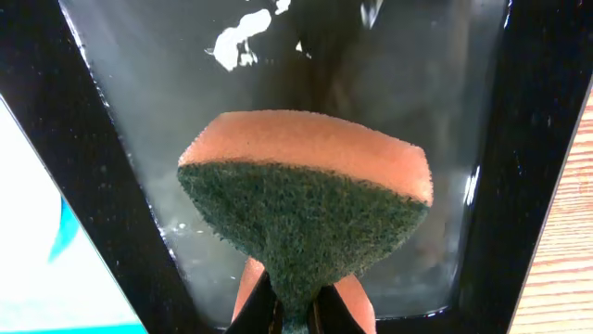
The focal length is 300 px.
I'd like the distance from the camera to point 32,78. Answer in cm. Answer in JSON.
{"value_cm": 10.5}
Compare point 446,94 with point 259,296: which one is closer to the camera? Answer in JSON.
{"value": "point 259,296"}
Please identify which of point 212,314 and point 70,121 is nearest the camera. Answer in JSON.
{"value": "point 70,121"}
From this vantage point, how far off is point 493,232? Answer in cm. Answer in JSON.
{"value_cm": 14.7}
